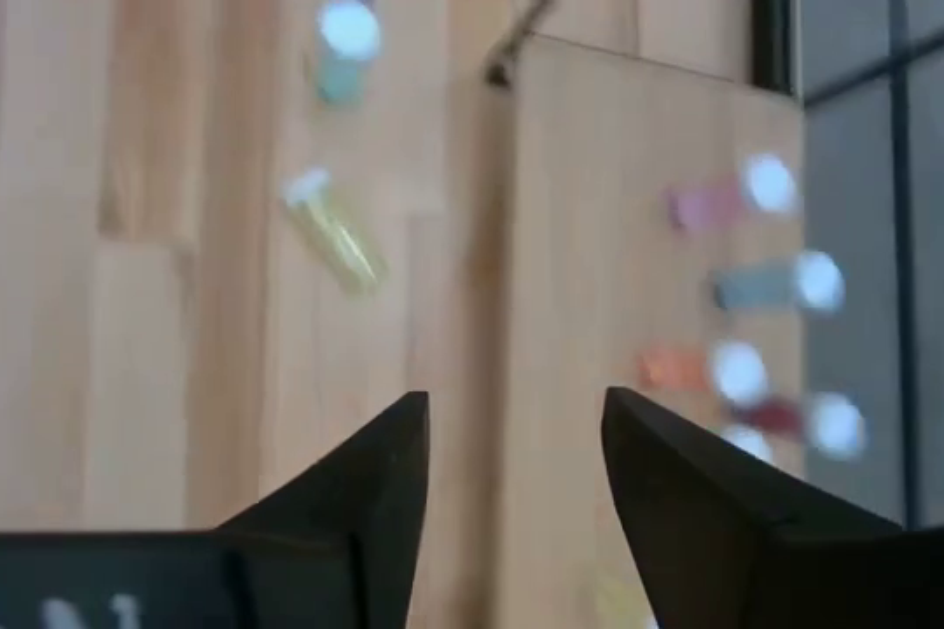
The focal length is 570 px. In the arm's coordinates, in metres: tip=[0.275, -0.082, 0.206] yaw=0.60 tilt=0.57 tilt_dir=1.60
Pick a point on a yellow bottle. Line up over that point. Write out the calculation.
Yellow bottle: at (352, 255)
Spot straight below the gripper: (353, 393)
Error right in the picture ≈ -0.003 m
Error up in the picture ≈ 0.075 m
Picture right, in the arm's axes = (cos(yaw), sin(yaw)) = (cos(0.60), sin(0.60)) = (0.825, 0.565)
Picture up, in the arm's axes = (-sin(yaw), cos(yaw)) = (-0.565, 0.825)
Move = error right × picture right + error up × picture up = -0.003 × (0.825, 0.565) + 0.075 × (-0.565, 0.825) = (-0.045, 0.060) m
Goal = tip + move = (0.275, -0.082) + (-0.045, 0.060) = (0.230, -0.022) m
Distance to move = √((-0.045)² + 0.060²) = 0.075 m
Lined up already (within 0.02 m)? 0.075 ≥ 0.02, so no
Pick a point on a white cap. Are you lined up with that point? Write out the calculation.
White cap: at (740, 378)
Spot straight below the gripper: (353, 393)
Error right in the picture ≈ 0.160 m
Error up in the picture ≈ 0.008 m
Picture right, in the arm's axes = (cos(yaw), sin(yaw)) = (cos(0.60), sin(0.60)) = (0.825, 0.565)
Picture up, in the arm's axes = (-sin(yaw), cos(yaw)) = (-0.565, 0.825)
Move = error right × picture right + error up × picture up = 0.160 × (0.825, 0.565) + 0.008 × (-0.565, 0.825) = (0.127, 0.097) m
Goal = tip + move = (0.275, -0.082) + (0.127, 0.097) = (0.402, 0.015) m
Distance to move = √(0.127² + 0.097²) = 0.160 m
Lined up (within 0.02 m)? 0.160 ≥ 0.02, so no
